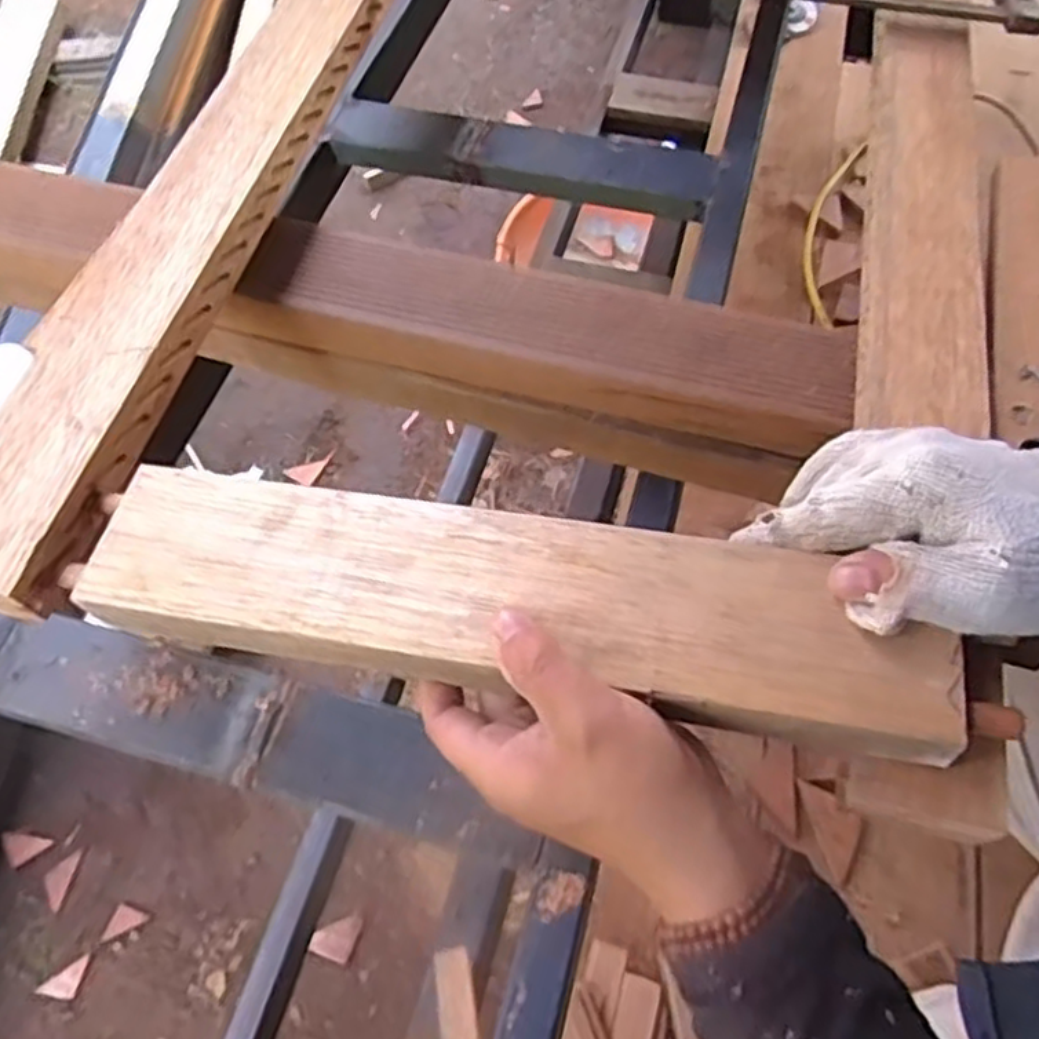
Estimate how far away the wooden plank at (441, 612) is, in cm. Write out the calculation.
Edge pixels: (101, 533), (965, 674)
True span ~ 38.4 cm
Span in the image = sqrt((965 - 101)**2 + (674 - 533)**2) = 875 px
Focal length ~ 870 px
Distance from the camera = focal length * true span / span in the image = 870 * 38.4 / 875 = 38.2 cm
